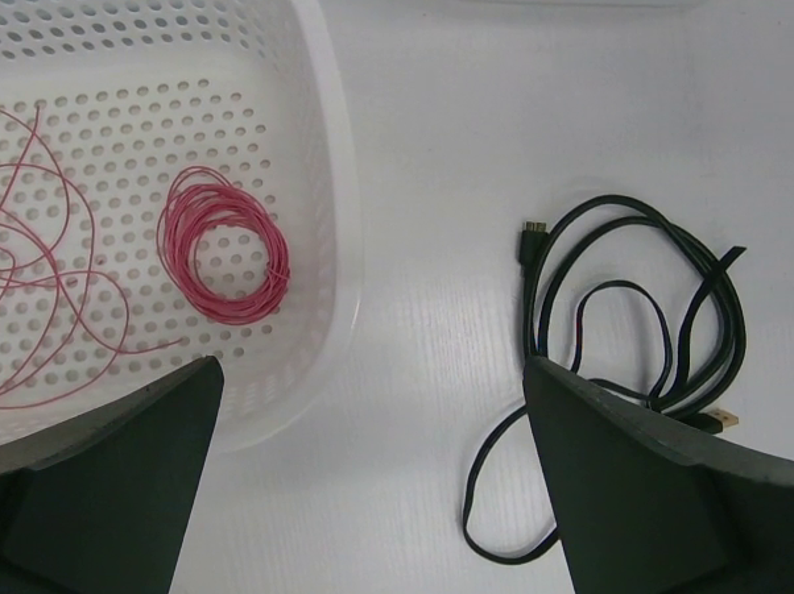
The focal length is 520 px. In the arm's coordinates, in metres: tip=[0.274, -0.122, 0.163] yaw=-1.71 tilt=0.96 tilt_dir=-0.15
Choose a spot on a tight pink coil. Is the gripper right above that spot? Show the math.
Tight pink coil: at (198, 208)
Where the gripper would land: (371, 357)
Gap right in the image: about -0.099 m
Gap up in the image: about 0.085 m
Image right, in the arm's axes = (cos(yaw), sin(yaw)) = (cos(-1.71), sin(-1.71)) = (-0.139, -0.990)
Image up, in the arm's axes = (-sin(yaw), cos(yaw)) = (0.990, -0.139)
Move = gap right * image right + gap up * image up = -0.099 * (-0.139, -0.990) + 0.085 * (0.990, -0.139) = (0.098, 0.086) m
New position = tip + move = (0.274, -0.122) + (0.098, 0.086) = (0.372, -0.036) m
Distance to move = sqrt(0.098^2 + 0.086^2) = 0.130 m
Lined up (within 0.02 m)? 0.130 >= 0.02, so no
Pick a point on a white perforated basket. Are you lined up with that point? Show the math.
White perforated basket: at (154, 81)
Where the gripper would land: (371, 357)
Gap right in the image: about -0.128 m
Gap up in the image: about 0.163 m
Image right, in the arm's axes = (cos(yaw), sin(yaw)) = (cos(-1.71), sin(-1.71)) = (-0.139, -0.990)
Image up, in the arm's axes = (-sin(yaw), cos(yaw)) = (0.990, -0.139)
Move = gap right * image right + gap up * image up = -0.128 * (-0.139, -0.990) + 0.163 * (0.990, -0.139) = (0.179, 0.104) m
New position = tip + move = (0.274, -0.122) + (0.179, 0.104) = (0.453, -0.018) m
Distance to move = sqrt(0.179^2 + 0.104^2) = 0.207 m
Lined up (within 0.02 m)? 0.207 >= 0.02, so no
